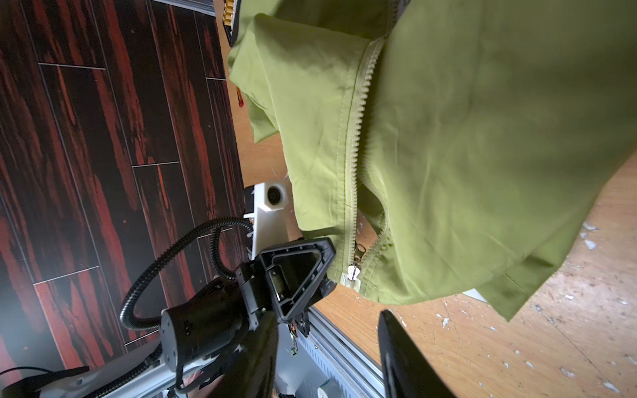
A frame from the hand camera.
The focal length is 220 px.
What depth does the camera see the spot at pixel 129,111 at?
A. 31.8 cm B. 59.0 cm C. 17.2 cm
B. 59.0 cm
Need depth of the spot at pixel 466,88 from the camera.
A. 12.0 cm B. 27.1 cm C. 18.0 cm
A. 12.0 cm
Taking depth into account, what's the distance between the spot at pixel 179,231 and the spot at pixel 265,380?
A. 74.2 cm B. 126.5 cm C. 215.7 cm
A. 74.2 cm
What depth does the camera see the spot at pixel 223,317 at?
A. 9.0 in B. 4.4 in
A. 9.0 in
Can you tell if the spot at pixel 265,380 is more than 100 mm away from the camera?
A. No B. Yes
A. No
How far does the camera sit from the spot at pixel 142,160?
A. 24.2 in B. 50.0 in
A. 24.2 in
